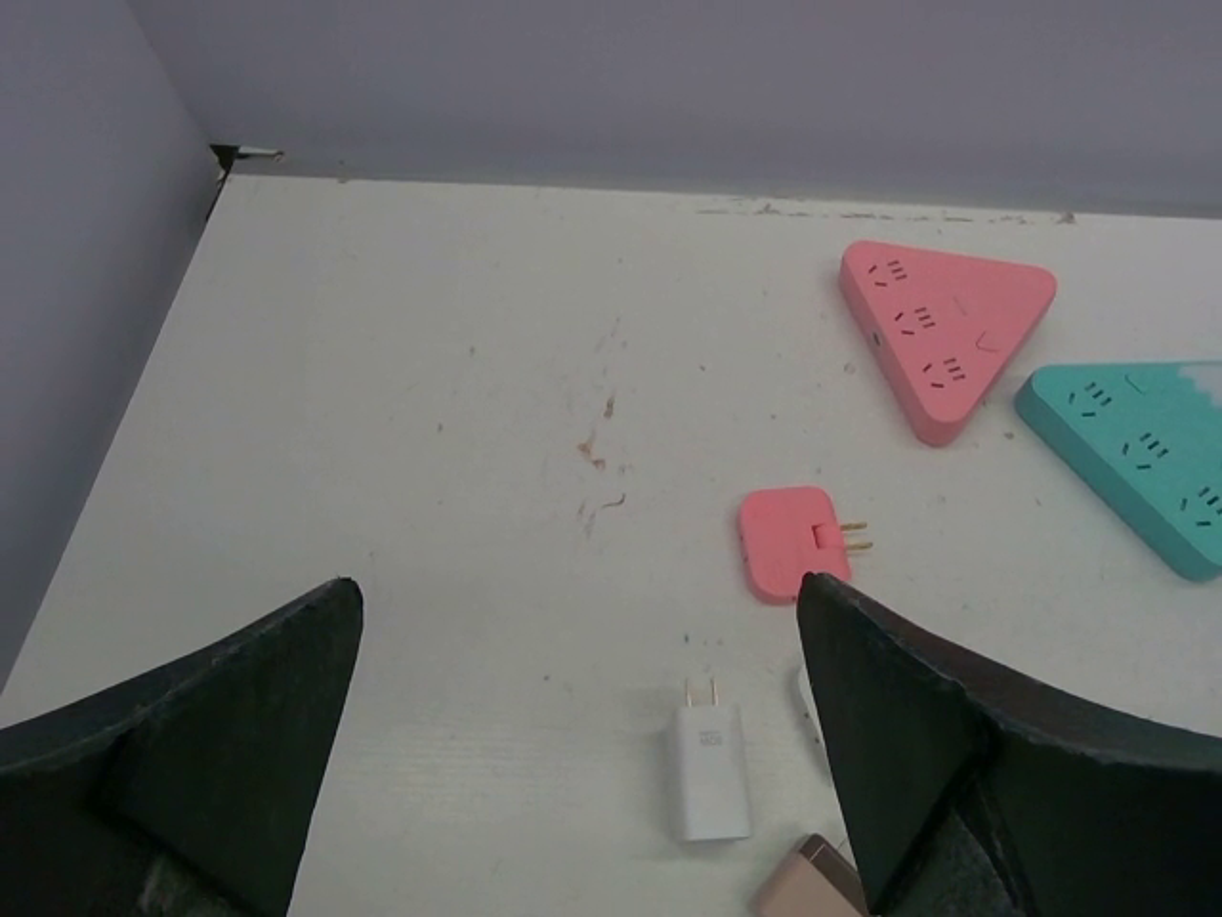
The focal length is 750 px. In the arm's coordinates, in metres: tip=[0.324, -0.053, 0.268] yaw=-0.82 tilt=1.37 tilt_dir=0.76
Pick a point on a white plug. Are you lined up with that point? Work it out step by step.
White plug: pixel (711, 801)
Spot straight below the gripper: (601, 771)
Gap right in the picture ≈ 0.048 m
Gap up in the picture ≈ -0.019 m
Picture right, in the arm's axes = (cos(yaw), sin(yaw)) = (cos(-0.82), sin(-0.82)) = (0.682, -0.731)
Picture up, in the arm's axes = (-sin(yaw), cos(yaw)) = (0.731, 0.682)
Move = gap right × picture right + gap up × picture up = 0.048 × (0.682, -0.731) + (-0.019) × (0.731, 0.682) = (0.019, -0.048) m
Goal = tip + move = (0.324, -0.053) + (0.019, -0.048) = (0.343, -0.101) m
Length of the move = √(0.019² + (-0.048)²) = 0.052 m
Lined up (within 0.02 m)? 0.052 ≥ 0.02, so no
